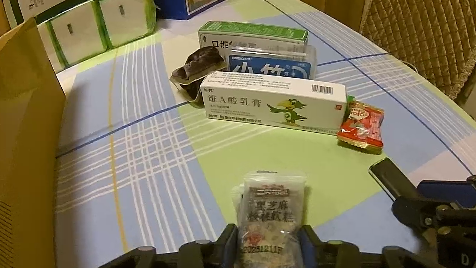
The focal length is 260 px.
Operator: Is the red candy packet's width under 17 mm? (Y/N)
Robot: N
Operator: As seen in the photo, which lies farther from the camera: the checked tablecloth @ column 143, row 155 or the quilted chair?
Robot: The quilted chair
